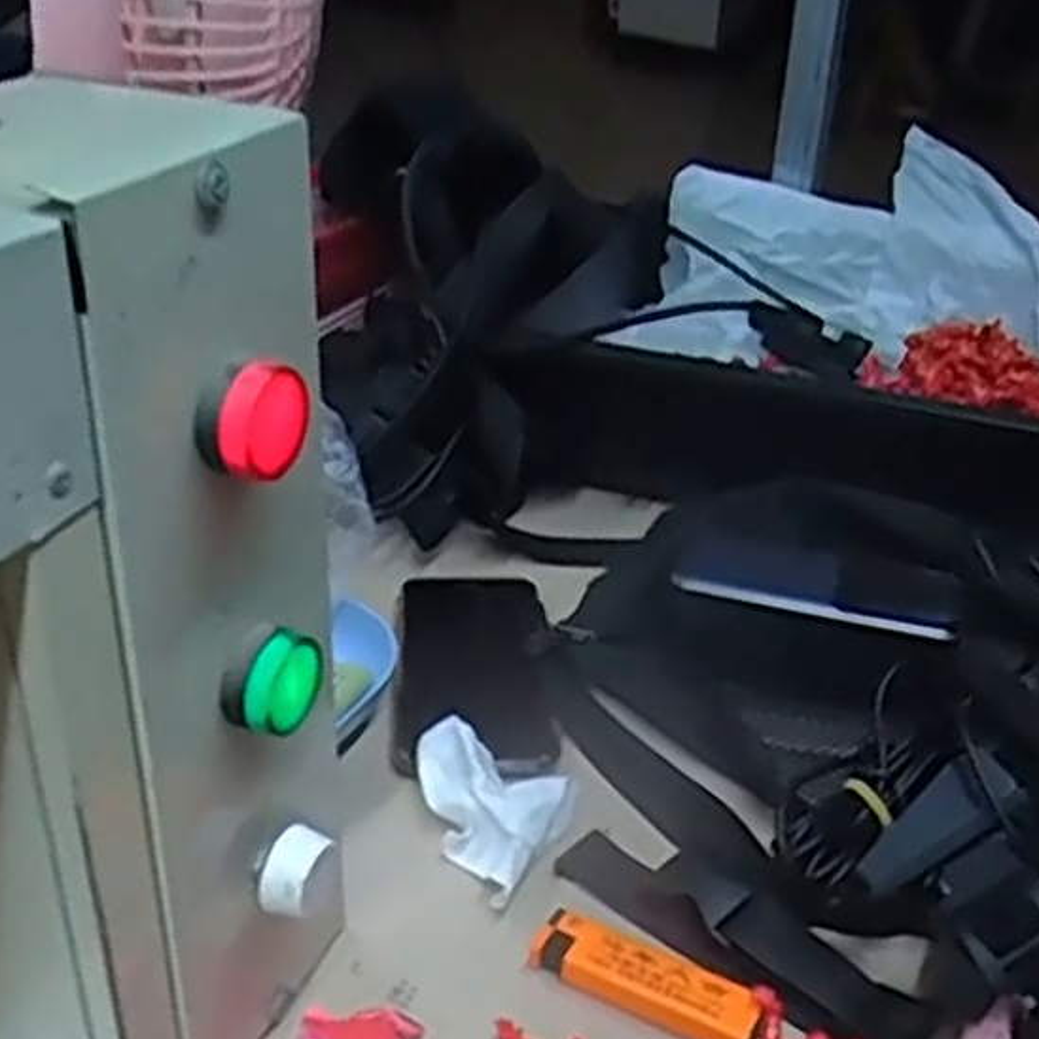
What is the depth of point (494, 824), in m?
0.484
